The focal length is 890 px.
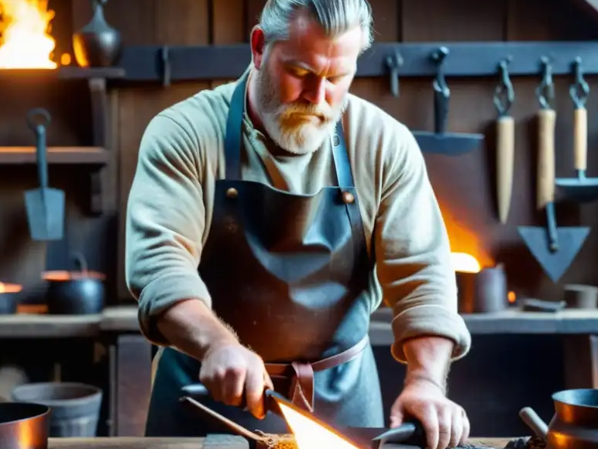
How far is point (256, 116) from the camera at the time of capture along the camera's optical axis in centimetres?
242

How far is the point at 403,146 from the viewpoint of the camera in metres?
2.47

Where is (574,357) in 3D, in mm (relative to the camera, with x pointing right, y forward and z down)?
(1203, 3897, 579)

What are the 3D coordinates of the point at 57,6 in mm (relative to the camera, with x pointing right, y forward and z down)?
(-1130, 4163, -1020)

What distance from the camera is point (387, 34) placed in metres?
4.20

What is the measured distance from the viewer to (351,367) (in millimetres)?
2515

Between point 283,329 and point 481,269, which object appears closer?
point 283,329

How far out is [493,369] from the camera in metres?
4.27

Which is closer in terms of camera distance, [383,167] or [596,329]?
[383,167]

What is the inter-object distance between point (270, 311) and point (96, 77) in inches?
73.1

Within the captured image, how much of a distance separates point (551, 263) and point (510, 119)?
674 millimetres

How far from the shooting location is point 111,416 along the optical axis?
12.1 ft

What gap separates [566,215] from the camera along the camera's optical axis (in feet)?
13.6

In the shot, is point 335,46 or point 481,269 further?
point 481,269

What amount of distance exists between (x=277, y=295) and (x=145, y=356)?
139 centimetres

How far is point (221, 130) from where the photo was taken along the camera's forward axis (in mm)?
2404

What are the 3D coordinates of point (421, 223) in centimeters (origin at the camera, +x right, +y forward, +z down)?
(33, 238, 0)

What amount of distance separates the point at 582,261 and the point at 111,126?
2.29 m

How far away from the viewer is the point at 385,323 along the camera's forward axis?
12.3ft

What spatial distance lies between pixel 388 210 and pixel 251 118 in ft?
1.48

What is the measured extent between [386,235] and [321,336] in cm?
34
